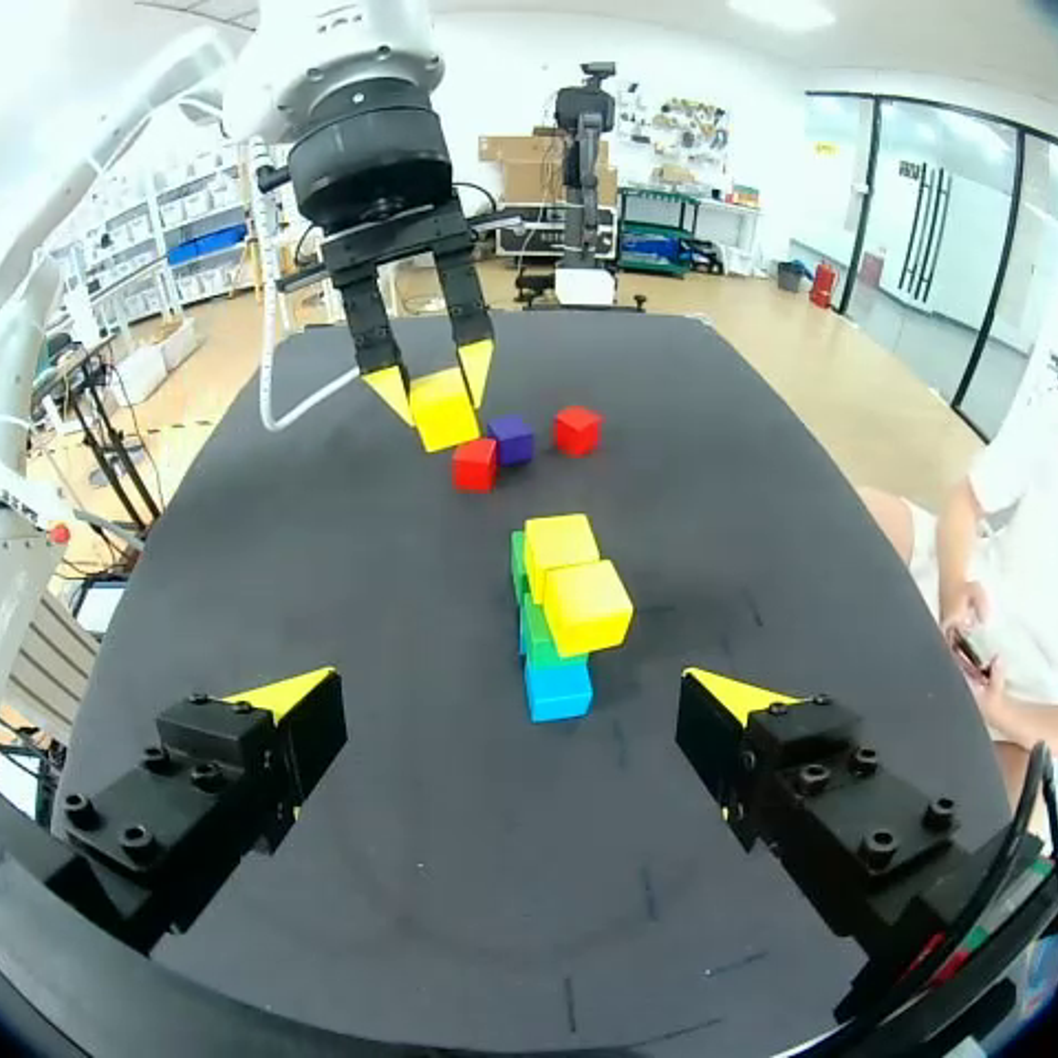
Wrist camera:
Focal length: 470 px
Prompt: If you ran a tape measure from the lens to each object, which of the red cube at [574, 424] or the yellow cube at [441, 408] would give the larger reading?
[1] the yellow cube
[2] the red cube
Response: [2] the red cube

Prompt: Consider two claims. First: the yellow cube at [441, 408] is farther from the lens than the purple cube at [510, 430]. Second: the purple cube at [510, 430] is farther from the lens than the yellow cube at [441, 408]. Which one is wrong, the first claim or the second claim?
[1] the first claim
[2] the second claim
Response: [1] the first claim

